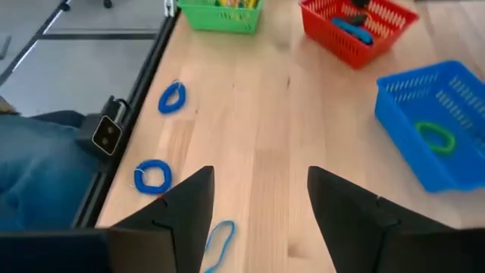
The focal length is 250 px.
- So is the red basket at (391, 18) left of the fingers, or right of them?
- right
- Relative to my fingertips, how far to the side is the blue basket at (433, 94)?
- right by 26.2 centimetres
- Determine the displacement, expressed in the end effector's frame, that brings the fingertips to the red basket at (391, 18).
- right by 23.5 centimetres, up by 9.3 centimetres, forward by 34.6 centimetres
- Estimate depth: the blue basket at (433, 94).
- 34.6 centimetres
